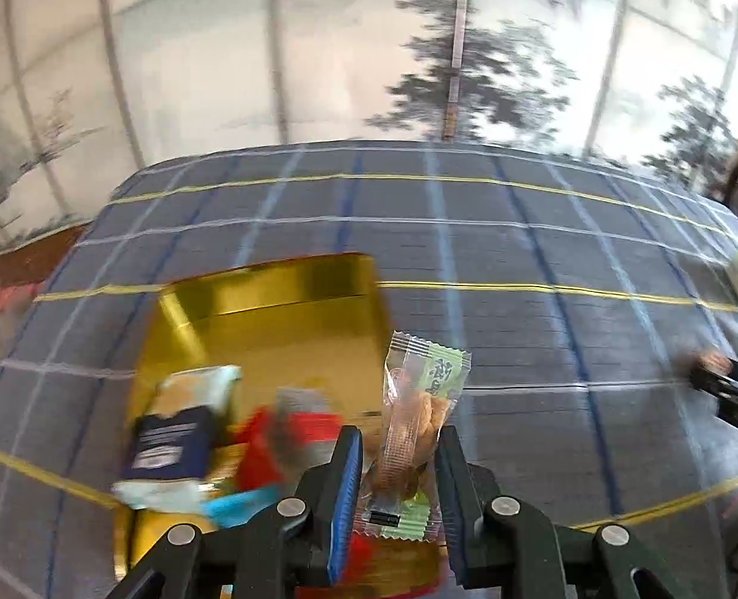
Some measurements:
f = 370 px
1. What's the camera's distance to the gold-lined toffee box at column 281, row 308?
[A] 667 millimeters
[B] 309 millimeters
[B]
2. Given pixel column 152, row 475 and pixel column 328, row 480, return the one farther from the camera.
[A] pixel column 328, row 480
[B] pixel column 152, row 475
[B]
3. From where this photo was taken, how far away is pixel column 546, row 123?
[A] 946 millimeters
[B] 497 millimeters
[A]
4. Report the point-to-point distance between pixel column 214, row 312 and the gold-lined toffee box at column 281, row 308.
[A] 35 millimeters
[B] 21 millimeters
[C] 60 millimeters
[C]
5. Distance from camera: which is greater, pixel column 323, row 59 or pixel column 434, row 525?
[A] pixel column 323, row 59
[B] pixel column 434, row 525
[A]
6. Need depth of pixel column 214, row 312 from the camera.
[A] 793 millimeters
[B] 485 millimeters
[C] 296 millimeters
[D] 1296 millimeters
[C]
